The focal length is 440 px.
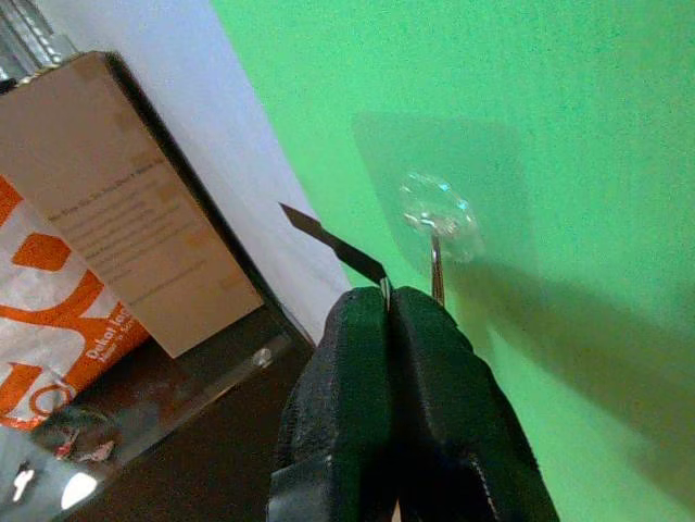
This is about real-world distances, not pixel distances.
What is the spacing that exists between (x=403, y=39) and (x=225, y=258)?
57.5cm

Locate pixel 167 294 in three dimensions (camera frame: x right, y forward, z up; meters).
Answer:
(-0.250, 0.619, -0.049)

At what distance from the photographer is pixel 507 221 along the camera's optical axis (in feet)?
0.273

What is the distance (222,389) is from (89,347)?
0.837 feet

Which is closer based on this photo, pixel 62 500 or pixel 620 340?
pixel 620 340

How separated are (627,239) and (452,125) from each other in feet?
0.116

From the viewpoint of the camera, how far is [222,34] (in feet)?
0.532

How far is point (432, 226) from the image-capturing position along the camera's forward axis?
0.355ft

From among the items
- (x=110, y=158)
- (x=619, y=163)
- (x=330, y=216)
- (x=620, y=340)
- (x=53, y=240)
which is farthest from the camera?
(x=53, y=240)

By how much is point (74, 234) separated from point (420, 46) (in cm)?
59.5

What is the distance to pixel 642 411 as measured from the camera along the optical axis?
0.083 metres

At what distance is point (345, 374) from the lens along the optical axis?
65 millimetres

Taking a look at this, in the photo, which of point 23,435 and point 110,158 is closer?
point 110,158

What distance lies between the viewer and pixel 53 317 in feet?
2.117

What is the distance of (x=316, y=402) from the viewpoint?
0.208ft

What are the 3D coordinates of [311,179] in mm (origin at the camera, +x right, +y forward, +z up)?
(-13, 170, 31)

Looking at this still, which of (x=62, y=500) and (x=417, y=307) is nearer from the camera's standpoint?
(x=417, y=307)

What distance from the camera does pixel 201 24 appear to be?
6.98 inches

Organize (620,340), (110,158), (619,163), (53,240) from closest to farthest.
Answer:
(619,163) < (620,340) < (110,158) < (53,240)

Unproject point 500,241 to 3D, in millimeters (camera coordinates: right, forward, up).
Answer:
(32, 89, 4)

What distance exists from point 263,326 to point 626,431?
1.911ft

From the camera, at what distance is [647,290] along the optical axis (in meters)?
0.066

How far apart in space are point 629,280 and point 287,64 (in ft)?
0.341
